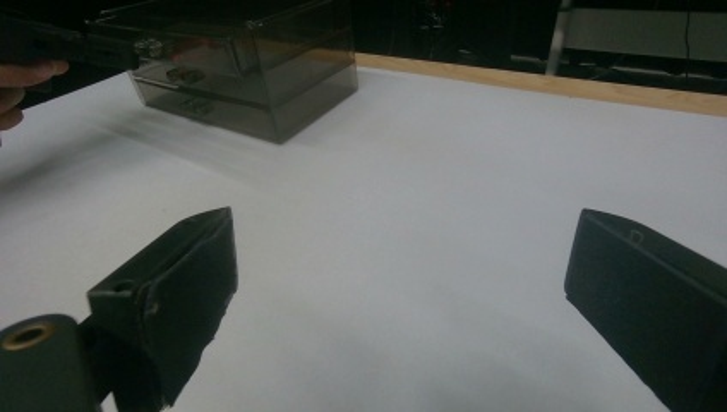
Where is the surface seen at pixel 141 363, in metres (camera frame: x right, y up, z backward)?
(-0.036, -0.026, -0.060)

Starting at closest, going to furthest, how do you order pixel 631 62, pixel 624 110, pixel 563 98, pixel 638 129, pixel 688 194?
pixel 688 194
pixel 638 129
pixel 624 110
pixel 563 98
pixel 631 62

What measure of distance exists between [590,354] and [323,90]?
309mm

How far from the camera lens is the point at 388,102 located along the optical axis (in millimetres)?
396

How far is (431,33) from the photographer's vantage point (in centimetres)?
183.3

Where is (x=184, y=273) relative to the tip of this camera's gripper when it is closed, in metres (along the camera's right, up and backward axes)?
(-0.042, -0.006, 0.044)

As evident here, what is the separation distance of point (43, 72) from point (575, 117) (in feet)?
1.470

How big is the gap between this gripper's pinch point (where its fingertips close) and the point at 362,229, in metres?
0.138

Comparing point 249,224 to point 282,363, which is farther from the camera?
point 249,224

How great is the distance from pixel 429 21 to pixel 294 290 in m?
1.939

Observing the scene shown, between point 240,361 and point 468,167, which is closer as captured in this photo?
point 240,361

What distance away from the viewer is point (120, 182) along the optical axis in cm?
32.5

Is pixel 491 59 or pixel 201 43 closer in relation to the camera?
pixel 201 43

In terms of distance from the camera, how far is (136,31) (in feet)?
1.131

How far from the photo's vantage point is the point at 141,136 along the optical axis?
0.392m

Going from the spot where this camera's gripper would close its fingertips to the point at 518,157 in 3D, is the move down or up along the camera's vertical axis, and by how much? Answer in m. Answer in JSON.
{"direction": "up", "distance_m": 0.045}

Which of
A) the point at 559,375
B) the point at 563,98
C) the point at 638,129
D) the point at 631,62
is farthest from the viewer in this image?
the point at 631,62

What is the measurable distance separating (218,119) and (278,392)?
288 millimetres

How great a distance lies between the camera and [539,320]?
0.186m

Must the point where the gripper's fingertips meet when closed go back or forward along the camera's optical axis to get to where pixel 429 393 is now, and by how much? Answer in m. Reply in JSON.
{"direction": "forward", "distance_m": 0.053}

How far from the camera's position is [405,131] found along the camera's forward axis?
13.53 inches

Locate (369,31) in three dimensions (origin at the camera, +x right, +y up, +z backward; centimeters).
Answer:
(2.7, 71.7, -153.4)

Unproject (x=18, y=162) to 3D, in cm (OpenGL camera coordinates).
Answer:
(-35.1, 4.4, -37.6)

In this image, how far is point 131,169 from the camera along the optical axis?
343 millimetres

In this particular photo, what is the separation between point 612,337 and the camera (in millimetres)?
80

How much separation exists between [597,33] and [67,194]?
169.7 cm

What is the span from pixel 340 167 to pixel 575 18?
1.534 metres
